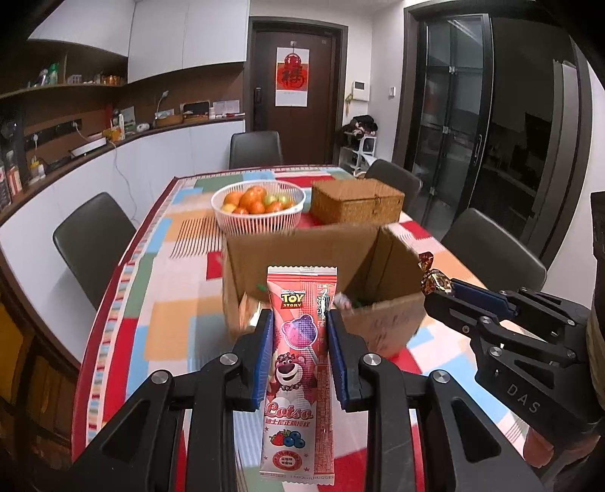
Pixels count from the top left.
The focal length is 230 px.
What's farther from the viewpoint: the spot at pixel (351, 238) or the spot at pixel (444, 190)?
The spot at pixel (444, 190)
the depth at the spot at pixel (363, 441)?
21.4 centimeters
Tell me how far into the scene the spot at pixel (298, 146) sits, measured from the camera.
230.5 centimeters
Out of the spot at pixel (426, 407) and the spot at pixel (140, 337), which one is the farther away?
The spot at pixel (140, 337)
